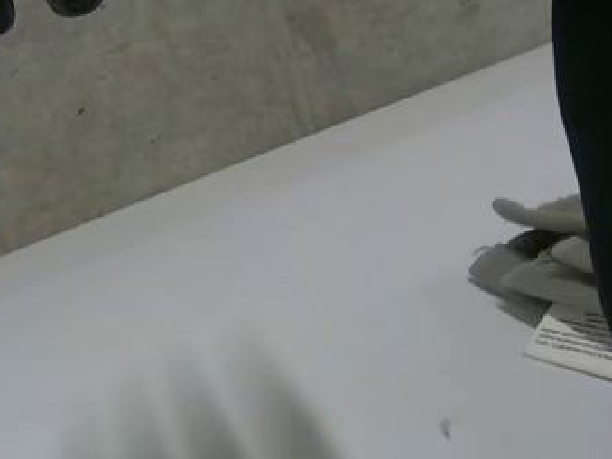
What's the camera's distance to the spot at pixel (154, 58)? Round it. Approximately 67 centimetres.
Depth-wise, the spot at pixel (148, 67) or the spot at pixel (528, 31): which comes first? The spot at pixel (148, 67), I think.
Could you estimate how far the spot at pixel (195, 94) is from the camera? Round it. Approximately 69 centimetres.
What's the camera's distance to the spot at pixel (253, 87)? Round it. Around 71 centimetres.
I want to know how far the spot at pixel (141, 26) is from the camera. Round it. Close to 66 centimetres.
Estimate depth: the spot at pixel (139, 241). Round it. The spot at pixel (139, 241) sits about 58 centimetres away.
